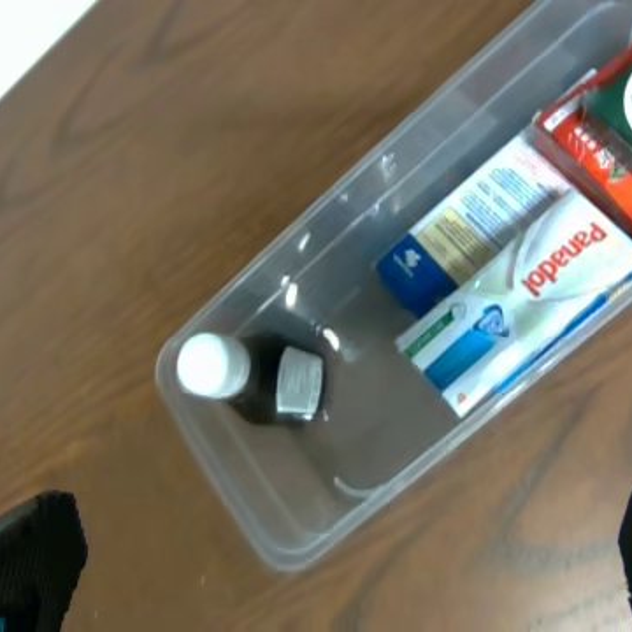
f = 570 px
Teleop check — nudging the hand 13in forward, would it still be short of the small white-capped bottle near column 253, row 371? No.
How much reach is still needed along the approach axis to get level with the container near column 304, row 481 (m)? 0.206m more.
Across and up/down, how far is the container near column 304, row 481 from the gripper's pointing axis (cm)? Aligning the claw with the container near column 304, row 481 in the end effector's frame takes 2.1cm to the left and 17.9cm down.
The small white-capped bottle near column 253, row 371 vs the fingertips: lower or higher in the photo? In the photo, the small white-capped bottle near column 253, row 371 appears higher than the fingertips.
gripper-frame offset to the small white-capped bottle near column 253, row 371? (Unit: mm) Move the gripper 43mm to the left, 80mm down and 177mm forward.
